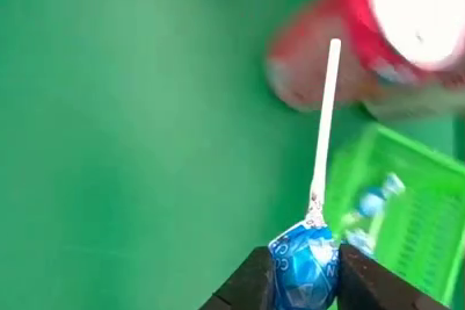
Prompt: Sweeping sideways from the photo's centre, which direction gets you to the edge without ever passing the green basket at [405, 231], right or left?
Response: Left

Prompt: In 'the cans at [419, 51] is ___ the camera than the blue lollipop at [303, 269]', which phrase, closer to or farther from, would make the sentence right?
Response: Farther from

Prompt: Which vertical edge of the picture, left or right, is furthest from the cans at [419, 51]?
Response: Left

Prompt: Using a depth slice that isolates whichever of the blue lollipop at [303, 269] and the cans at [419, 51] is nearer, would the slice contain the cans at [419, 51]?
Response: No

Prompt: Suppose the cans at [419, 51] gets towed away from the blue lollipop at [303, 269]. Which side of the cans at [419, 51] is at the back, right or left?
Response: Left

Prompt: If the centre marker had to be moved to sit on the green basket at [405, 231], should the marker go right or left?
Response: Right

